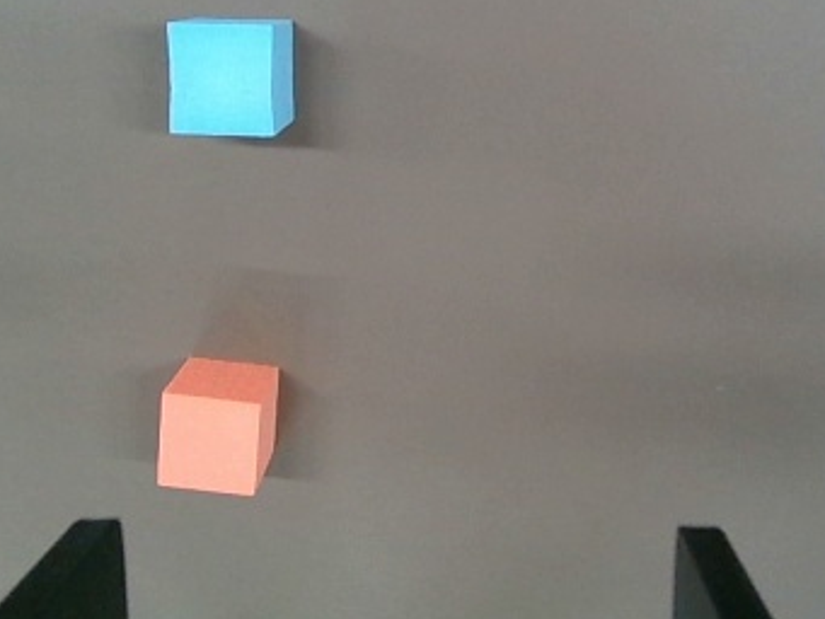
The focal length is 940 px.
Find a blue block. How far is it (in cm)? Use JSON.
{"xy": [231, 68], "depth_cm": 51.2}
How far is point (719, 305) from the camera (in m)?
0.611
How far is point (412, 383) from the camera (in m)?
0.622
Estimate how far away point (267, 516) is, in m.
0.645
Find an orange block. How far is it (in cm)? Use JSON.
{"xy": [218, 402], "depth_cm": 56.7}
